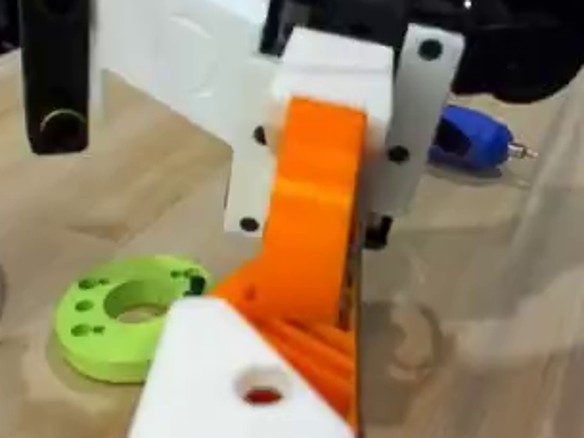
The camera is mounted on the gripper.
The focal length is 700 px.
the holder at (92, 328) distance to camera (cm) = 37
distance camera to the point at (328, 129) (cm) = 16
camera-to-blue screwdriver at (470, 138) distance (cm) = 52
